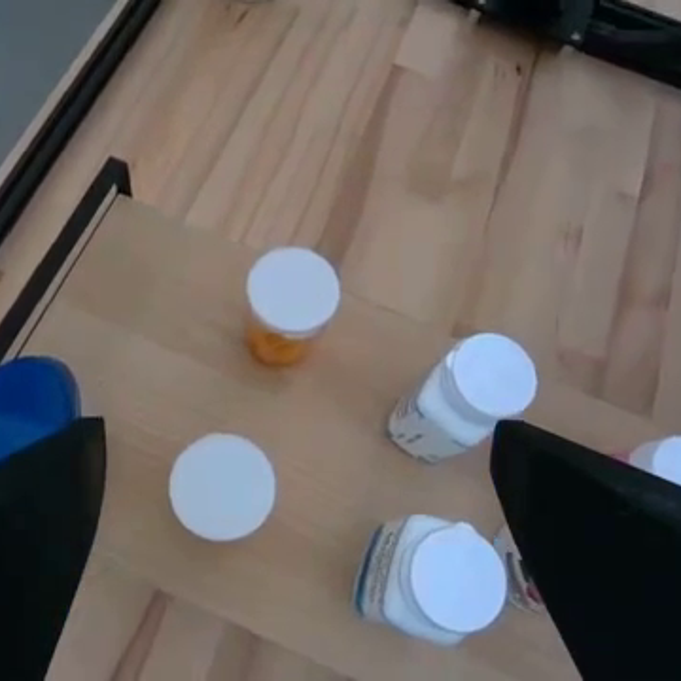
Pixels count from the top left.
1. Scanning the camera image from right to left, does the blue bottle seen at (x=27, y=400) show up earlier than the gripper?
no
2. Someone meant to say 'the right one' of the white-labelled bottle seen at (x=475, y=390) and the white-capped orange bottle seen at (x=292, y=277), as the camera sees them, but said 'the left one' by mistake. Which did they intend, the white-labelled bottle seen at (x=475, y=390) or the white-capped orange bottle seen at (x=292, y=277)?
the white-labelled bottle
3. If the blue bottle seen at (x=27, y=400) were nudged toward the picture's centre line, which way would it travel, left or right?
right
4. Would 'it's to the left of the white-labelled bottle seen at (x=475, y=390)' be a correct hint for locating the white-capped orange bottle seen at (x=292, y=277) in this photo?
yes
